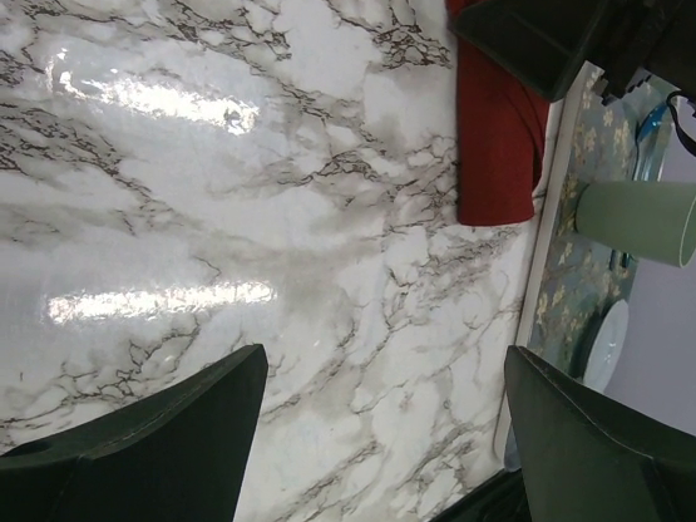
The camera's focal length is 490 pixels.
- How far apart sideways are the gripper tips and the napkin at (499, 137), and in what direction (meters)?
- From here, 0.067 m right.
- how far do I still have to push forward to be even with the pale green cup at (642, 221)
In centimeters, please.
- About 26.0 cm.
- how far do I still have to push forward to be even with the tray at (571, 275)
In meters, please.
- That'd be 0.279 m.
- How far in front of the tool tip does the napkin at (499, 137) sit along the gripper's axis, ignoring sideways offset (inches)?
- 7.6 in ahead.
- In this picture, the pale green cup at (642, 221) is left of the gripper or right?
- Right, as far as I can tell.
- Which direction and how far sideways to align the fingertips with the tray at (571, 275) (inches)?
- Approximately 7.5 in right.
